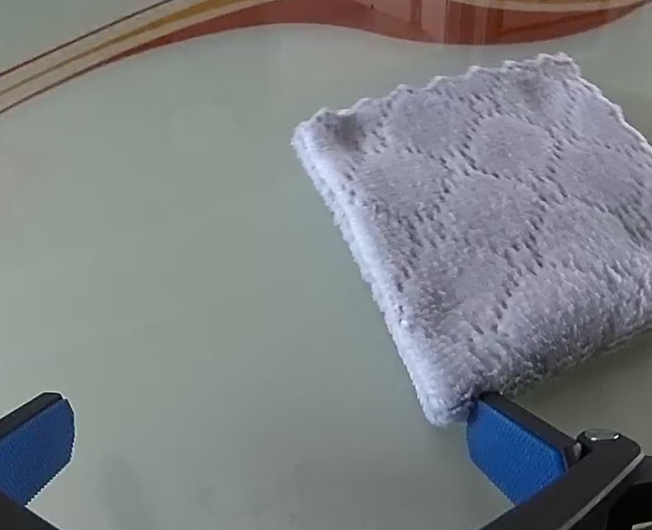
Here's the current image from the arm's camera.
Between the surface at 422,57 and the surface at 607,175, the more distant from the lens is the surface at 422,57.
The surface at 365,31 is at a depth of 260 millimeters.
The z-distance from the camera to the surface at 452,20 is 264 millimeters.
The surface at 422,57 and the surface at 82,49 are 160 millimeters apart.
In this image, the depth of the surface at 16,137 is roughly 237 millimeters.
